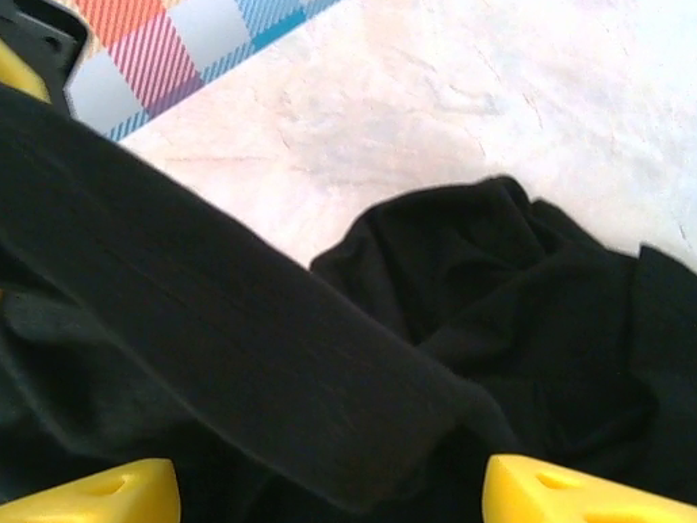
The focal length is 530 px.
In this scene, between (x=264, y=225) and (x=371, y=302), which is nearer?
(x=371, y=302)

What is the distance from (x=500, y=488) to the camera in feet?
0.279

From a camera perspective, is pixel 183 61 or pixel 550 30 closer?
pixel 550 30

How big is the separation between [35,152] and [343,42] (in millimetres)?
617

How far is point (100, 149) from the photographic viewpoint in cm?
7.2

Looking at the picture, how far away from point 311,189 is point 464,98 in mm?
171

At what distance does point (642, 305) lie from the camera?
28.2cm

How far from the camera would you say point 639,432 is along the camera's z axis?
25.4 cm

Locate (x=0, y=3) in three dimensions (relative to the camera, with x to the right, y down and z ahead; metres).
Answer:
(-0.079, -0.058, 0.118)

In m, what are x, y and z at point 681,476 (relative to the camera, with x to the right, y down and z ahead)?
(0.142, 0.091, 0.228)

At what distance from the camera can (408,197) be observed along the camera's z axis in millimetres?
403

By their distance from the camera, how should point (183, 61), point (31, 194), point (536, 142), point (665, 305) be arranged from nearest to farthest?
point (31, 194) → point (665, 305) → point (536, 142) → point (183, 61)

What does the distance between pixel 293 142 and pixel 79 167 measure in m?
0.485

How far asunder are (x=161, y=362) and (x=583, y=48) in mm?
558

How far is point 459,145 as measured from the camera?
0.481m

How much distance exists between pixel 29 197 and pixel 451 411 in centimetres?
6.9

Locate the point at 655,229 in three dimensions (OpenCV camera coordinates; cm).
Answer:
(21.3, -2.2, 38.0)

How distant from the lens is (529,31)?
1.827 ft

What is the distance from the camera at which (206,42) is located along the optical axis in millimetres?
694

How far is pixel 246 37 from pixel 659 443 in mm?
678

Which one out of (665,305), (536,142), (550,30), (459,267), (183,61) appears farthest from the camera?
(183,61)

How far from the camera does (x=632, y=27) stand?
0.520 metres

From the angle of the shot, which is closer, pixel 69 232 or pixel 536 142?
pixel 69 232
